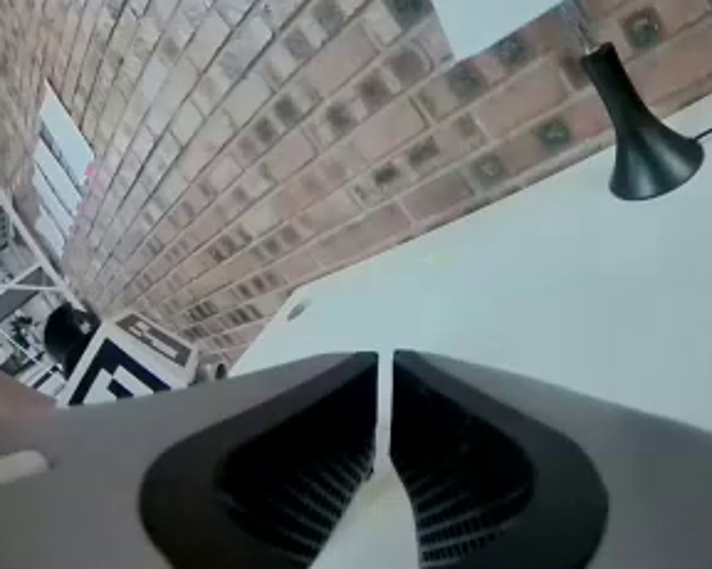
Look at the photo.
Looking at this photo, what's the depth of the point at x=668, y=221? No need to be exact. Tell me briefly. Somewhere near 9 inches.
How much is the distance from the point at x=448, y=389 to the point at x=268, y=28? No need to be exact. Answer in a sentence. I get 22 inches.
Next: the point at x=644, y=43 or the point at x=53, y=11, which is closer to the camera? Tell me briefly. The point at x=644, y=43, by the look of it.
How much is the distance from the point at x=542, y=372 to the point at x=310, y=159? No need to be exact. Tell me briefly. About 19 inches, straight-line.
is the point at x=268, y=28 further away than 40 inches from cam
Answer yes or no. No.
